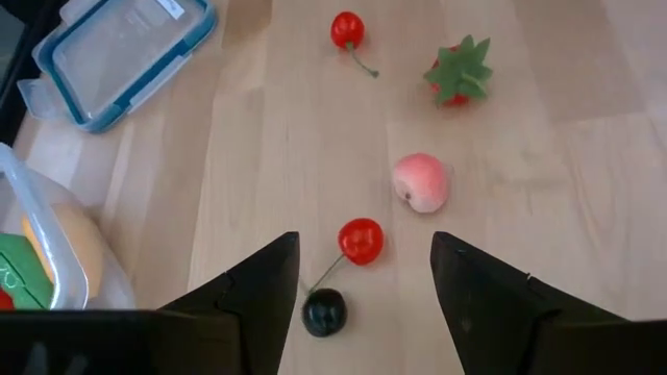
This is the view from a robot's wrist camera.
Query: Moving the center of a region of interest from the small red toy strawberry at (456, 76) over to the dark cherry at (323, 310), is the horizontal move to the right or left?
A: right
B: left
Result: B
Query: Suppose a tracker confused the two and placed the small red toy strawberry at (456, 76) at the dark cherry at (323, 310)'s location. In the image, is its error toward the right or left?
A: right
B: left
Result: B
Query: Suppose the picture is drawn on a screen starting at its top row. Which shows up first, the thin green stem at (373, 73) or the dark cherry at (323, 310)?
A: the thin green stem
B: the dark cherry
Result: A
